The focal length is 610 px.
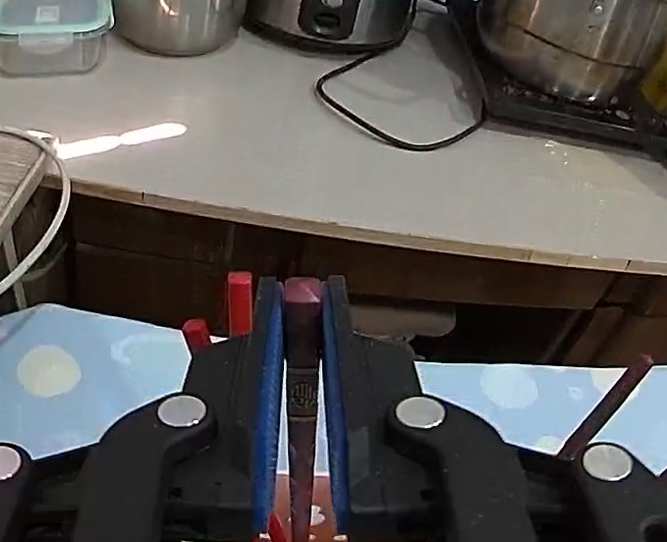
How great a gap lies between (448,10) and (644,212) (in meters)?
0.534

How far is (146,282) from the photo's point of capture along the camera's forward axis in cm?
75.1

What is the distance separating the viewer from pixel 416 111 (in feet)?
2.283

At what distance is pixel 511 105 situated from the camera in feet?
2.256

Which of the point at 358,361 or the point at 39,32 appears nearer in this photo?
the point at 358,361

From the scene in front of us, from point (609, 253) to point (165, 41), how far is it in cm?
55.7

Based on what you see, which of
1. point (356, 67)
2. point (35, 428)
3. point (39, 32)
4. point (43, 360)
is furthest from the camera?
point (356, 67)

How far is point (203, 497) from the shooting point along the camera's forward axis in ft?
0.241

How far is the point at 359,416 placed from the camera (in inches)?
3.42

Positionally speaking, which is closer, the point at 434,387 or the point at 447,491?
the point at 447,491

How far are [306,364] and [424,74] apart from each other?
2.384ft

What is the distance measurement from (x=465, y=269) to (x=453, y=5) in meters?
0.491

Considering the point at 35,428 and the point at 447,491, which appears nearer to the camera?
the point at 447,491

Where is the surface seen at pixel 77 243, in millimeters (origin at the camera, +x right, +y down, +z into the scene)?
(-317, -24, 705)

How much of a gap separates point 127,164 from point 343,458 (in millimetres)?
497

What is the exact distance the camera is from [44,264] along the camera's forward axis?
725 millimetres

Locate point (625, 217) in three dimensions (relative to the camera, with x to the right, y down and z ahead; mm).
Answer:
(329, -47, 625)

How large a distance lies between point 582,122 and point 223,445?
2.384 ft

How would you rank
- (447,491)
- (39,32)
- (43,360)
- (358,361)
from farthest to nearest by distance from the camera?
(39,32) → (43,360) → (358,361) → (447,491)

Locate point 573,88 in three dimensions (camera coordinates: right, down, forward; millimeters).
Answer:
(303, -214, 687)

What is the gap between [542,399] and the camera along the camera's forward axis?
469 mm

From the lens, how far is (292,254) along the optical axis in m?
0.705

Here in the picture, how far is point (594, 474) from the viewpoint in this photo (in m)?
0.070
